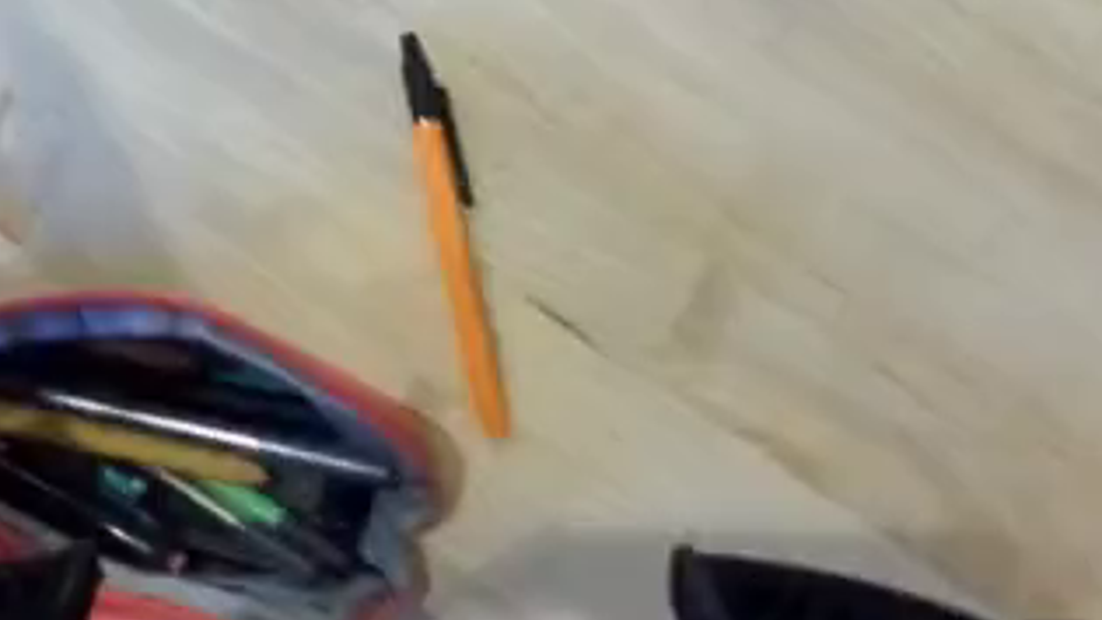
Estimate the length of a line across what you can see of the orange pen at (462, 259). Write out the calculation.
Real size ≈ 14.5 cm
Opposite edges: (415, 37), (501, 438)
Size in the image = √((501 - 415)² + (438 - 37)²) = 410 px
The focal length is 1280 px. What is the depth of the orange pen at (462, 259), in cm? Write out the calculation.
Distance = focal length × real size / size in the image = 1280 × 14.5 / 410 = 45.3 cm
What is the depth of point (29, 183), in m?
0.469
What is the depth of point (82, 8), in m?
0.472
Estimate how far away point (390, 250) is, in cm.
45.5
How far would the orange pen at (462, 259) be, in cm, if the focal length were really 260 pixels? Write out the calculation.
Distance = focal length × real size / size in the image = 260 × 14.5 / 410 = 9.2 cm
